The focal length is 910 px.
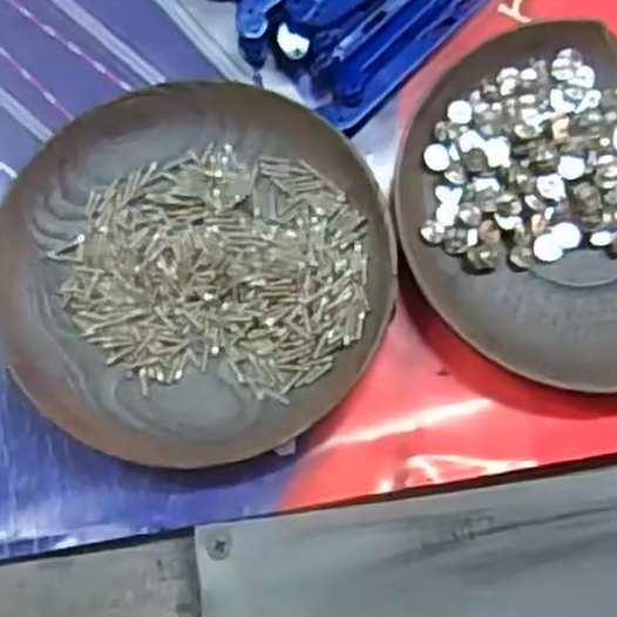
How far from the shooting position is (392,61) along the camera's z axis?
11.79 inches

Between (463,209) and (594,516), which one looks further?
(463,209)

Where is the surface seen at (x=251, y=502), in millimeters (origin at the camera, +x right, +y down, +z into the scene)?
(-16, 56, 265)

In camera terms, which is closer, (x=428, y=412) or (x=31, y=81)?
(x=428, y=412)

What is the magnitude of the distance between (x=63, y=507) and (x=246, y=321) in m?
0.076

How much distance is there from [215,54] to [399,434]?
0.459 ft

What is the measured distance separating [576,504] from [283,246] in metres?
0.113

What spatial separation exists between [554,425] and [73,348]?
0.470ft

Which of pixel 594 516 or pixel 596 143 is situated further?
pixel 596 143

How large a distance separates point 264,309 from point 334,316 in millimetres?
21

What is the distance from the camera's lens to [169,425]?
10.55 inches

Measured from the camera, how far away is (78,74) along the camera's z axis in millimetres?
303

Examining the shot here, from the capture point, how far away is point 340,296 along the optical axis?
27.2 cm

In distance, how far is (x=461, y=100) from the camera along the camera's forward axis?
0.942ft

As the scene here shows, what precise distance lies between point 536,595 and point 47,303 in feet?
0.539

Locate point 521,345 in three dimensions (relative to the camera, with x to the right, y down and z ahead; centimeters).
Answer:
(6.3, 1.1, 27.0)

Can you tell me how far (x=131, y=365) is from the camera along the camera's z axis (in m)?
0.270

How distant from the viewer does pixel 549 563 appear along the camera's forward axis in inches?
10.01

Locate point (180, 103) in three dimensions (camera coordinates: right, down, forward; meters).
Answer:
(-0.041, -0.065, 0.289)

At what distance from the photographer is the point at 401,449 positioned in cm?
27.0

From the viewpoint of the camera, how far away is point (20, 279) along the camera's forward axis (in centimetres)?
27.4
